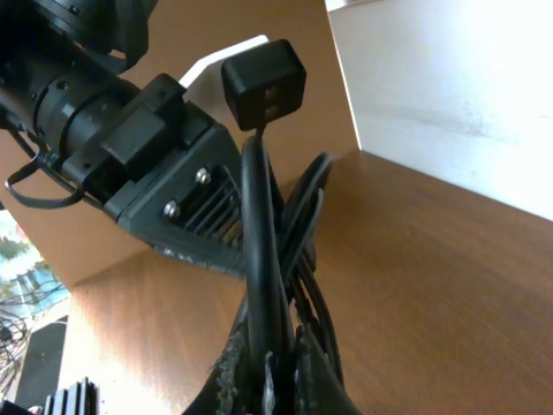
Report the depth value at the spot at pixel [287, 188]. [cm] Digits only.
95.5
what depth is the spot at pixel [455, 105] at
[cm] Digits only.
66.5
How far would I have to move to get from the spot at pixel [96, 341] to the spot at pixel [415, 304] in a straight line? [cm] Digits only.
54.3
